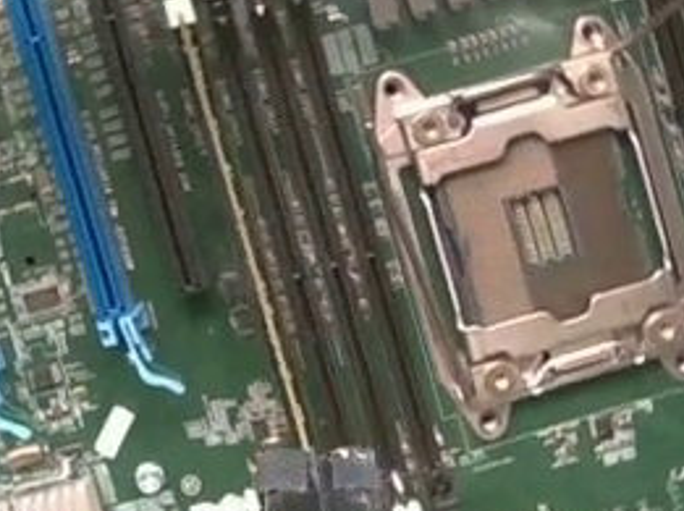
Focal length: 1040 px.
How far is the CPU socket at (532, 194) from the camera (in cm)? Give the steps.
Actual span ≈ 8.3 cm
Endpoints: (498, 80), (587, 379)
Span in pixels = sqrt((587 - 498)^2 + (379 - 80)^2) = 312 px
Distance from the camera = focal length * actual span / span in pixels = 1040 * 8.3 / 312 = 27.7 cm
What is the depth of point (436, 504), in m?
0.268
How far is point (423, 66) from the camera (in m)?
0.279
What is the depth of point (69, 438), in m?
0.278
